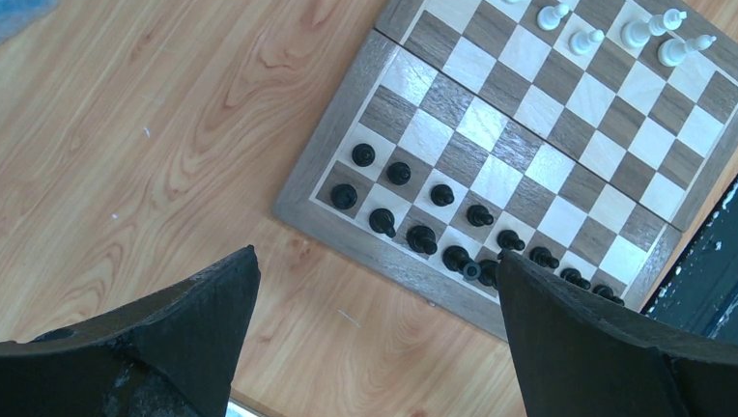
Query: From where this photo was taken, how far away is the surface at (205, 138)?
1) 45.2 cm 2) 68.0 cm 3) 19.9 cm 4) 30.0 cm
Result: 4
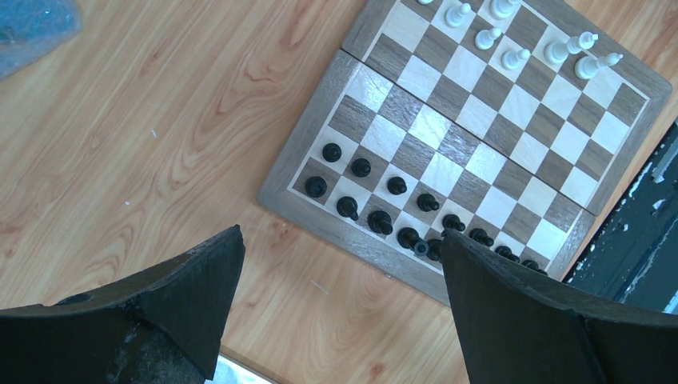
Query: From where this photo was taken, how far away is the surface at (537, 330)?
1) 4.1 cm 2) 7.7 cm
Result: 2
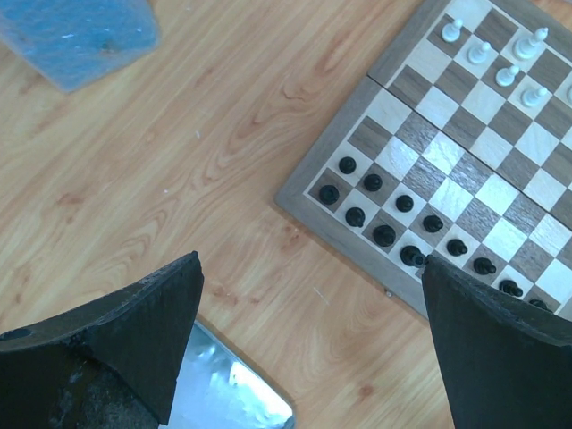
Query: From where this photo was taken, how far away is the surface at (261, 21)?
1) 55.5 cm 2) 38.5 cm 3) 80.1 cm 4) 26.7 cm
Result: 2
